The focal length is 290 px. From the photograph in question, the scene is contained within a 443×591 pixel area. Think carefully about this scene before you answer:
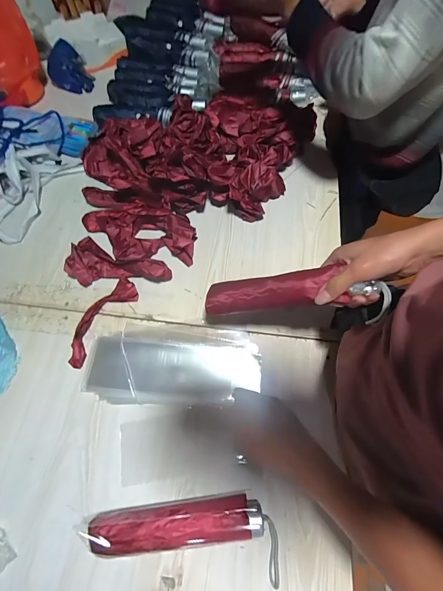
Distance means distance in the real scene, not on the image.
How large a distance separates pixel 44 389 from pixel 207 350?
29.1cm

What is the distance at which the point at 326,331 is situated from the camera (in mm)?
547

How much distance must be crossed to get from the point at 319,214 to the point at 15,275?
2.156 feet

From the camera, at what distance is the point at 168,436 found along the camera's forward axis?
0.488m

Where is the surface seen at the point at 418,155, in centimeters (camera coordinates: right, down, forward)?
(41.4, -29.4, 62.0)

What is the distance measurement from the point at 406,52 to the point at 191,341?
0.536 m

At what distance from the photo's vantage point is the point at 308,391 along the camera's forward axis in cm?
50.2

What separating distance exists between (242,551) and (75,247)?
0.577 metres

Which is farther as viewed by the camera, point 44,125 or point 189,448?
point 44,125

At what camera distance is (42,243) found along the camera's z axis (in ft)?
2.069

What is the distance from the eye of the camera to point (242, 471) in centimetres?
46.3

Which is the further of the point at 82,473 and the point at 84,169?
the point at 84,169

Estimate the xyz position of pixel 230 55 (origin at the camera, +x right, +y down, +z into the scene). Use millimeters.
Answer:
(24, -654, 804)

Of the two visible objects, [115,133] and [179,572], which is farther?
[115,133]

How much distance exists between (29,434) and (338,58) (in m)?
0.778

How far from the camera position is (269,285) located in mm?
434

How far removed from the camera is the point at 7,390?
51.1cm

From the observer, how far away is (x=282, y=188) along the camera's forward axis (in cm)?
66.5

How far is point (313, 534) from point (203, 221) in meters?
0.584

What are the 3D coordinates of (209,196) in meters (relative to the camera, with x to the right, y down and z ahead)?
(-0.028, -0.228, 0.680)

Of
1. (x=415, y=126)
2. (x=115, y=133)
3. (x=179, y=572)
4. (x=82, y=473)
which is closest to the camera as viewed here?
(x=179, y=572)

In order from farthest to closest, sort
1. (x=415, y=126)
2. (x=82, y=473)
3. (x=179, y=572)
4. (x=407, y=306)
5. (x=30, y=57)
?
(x=30, y=57)
(x=415, y=126)
(x=82, y=473)
(x=179, y=572)
(x=407, y=306)

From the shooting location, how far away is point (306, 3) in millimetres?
479
